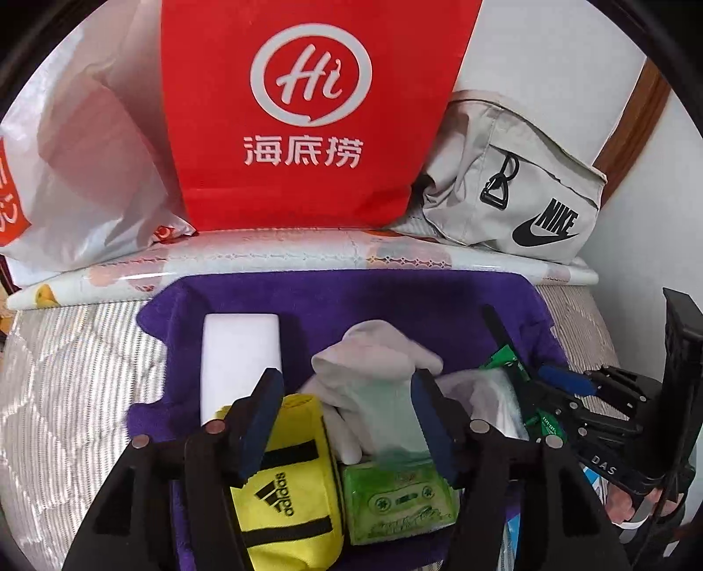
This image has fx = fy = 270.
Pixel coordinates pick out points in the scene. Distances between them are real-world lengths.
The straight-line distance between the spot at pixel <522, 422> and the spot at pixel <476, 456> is 0.171 meters.
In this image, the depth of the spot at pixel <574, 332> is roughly 0.286 meters.
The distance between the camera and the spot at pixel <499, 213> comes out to 0.247 meters.
